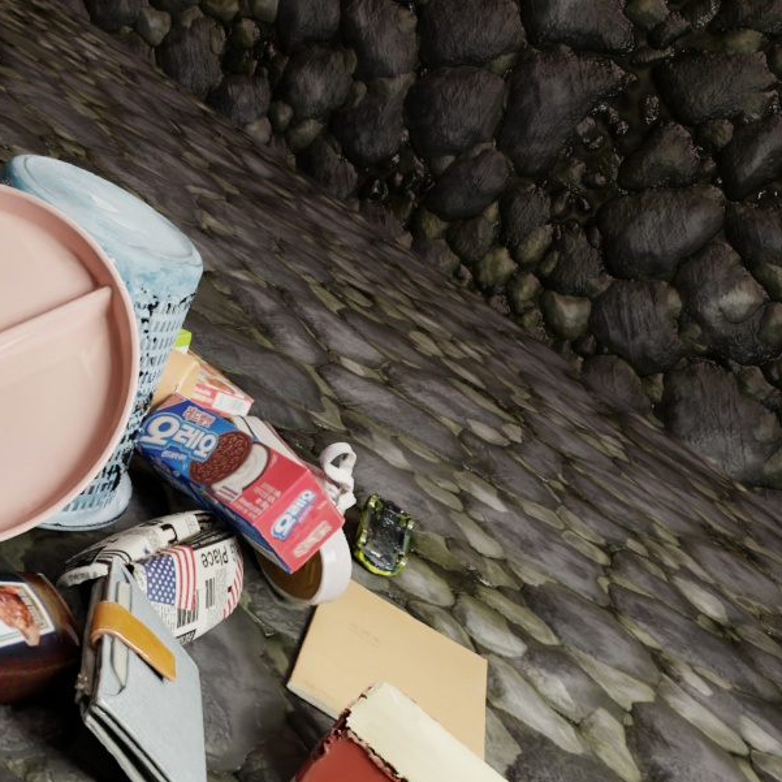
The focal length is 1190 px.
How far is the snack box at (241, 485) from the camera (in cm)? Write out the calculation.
Opposite edges: (152, 408), (324, 544)
Actual size ~ 16.1 cm
Size in pixels = sqrt((324 - 152)**2 + (544 - 408)**2) = 219 px
Distance = focal length * actual size / size in pixels = 1190 * 16.1 / 219 = 87.5 cm
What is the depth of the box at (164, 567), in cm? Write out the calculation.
Opposite edges: (90, 545), (232, 613)
Actual size ~ 10.3 cm
Size in pixels = sqrt((232 - 90)**2 + (613 - 545)**2) = 157 px
Distance = focal length * actual size / size in pixels = 1190 * 10.3 / 157 = 78.1 cm
